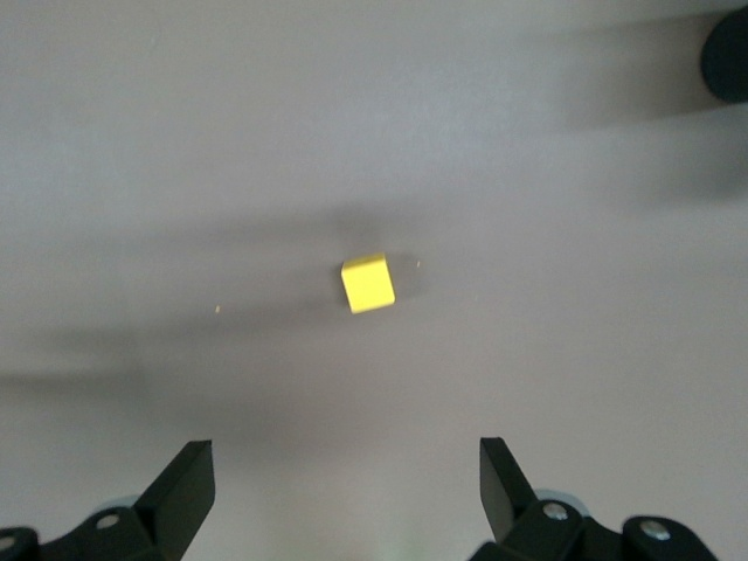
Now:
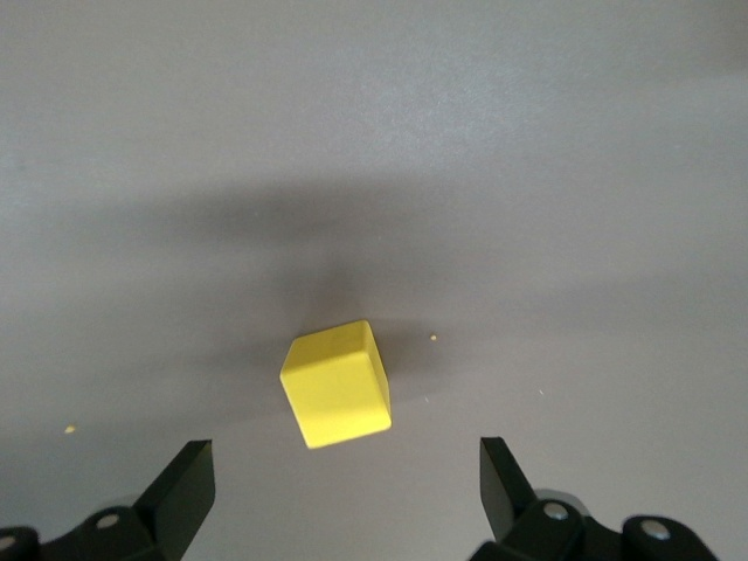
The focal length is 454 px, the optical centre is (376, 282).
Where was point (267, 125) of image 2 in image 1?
[341, 148]
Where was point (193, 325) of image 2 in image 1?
[294, 252]
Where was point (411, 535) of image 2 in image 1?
[407, 382]
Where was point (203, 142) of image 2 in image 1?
[309, 155]
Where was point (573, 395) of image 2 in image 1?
[497, 299]
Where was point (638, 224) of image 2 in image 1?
[529, 206]
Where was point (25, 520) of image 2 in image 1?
[186, 365]
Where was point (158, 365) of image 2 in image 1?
[272, 274]
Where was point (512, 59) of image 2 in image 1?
[464, 120]
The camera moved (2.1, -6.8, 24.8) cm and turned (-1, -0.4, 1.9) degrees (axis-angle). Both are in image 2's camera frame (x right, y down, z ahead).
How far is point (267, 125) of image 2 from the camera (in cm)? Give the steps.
In image 1: (341, 148)
Lens distortion: small
Without the rotation = (341, 148) rotated by (1, 0.4, -1.9) degrees = (339, 141)
Disparity in x = 339 − 267 = 72 px
Pixels from centre = 339 − 376 = -37 px
Depth = (focal length × move right − pixels from centre × move ahead) / disparity = (454 × 2.1 − (-37) × 24.8) / 72 = (953.4 − (-917.6)) / 72 = 1871 / 72 = 26.0 cm
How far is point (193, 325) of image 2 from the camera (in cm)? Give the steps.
In image 1: (294, 252)
Lens distortion: small
Without the rotation = (294, 252) rotated by (1, 0.4, -1.9) degrees = (296, 247)
Disparity in x = 296 − 193 = 103 px
Pixels from centre = 296 − 376 = -80 px
Depth = (focal length × move right − pixels from centre × move ahead) / disparity = (454 × 2.1 − (-80) × 24.8) / 103 = (953.4 − (-1984)) / 103 = 2937.4 / 103 = 28.5 cm
